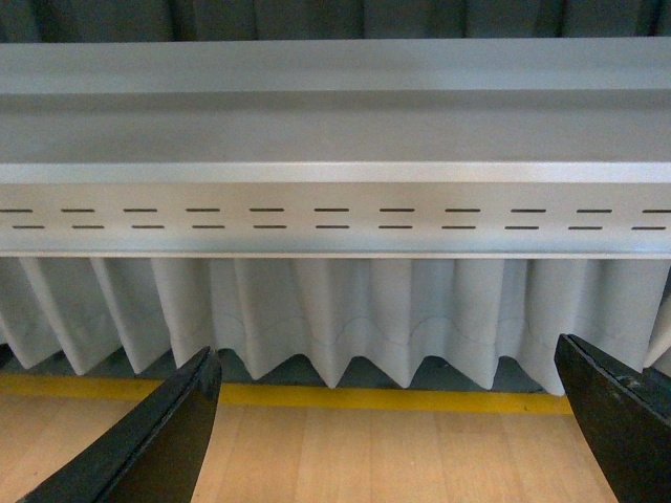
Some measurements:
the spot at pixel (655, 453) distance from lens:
7.0cm
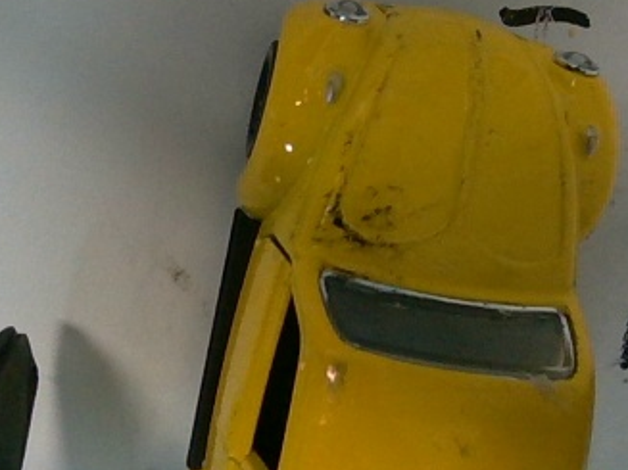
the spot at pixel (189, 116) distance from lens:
10.5cm
